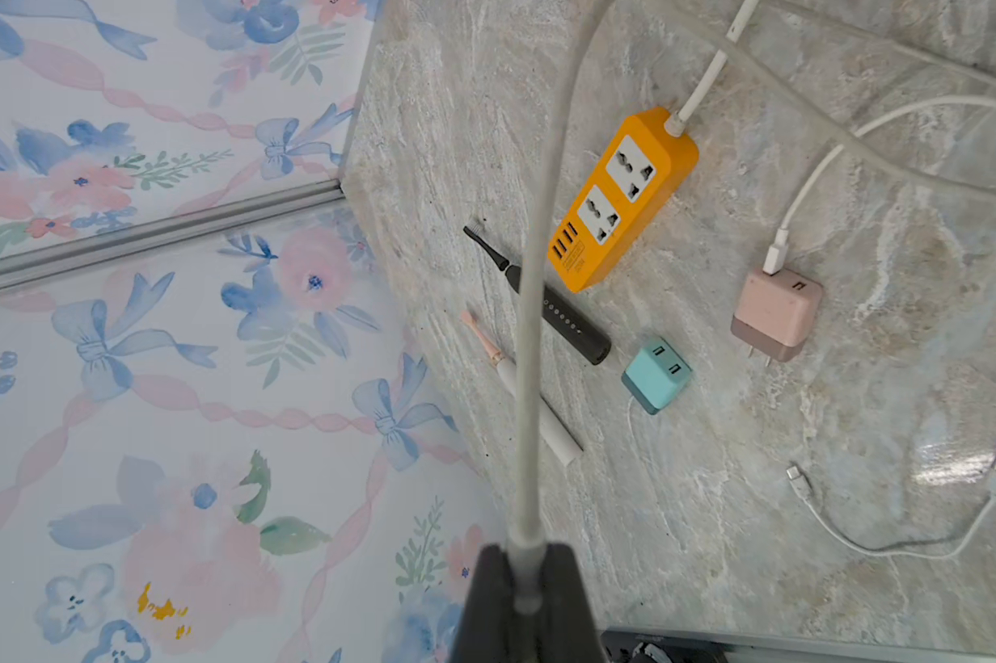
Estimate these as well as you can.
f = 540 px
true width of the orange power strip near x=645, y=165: 0.056 m.
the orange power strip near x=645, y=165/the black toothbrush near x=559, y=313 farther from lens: The black toothbrush.
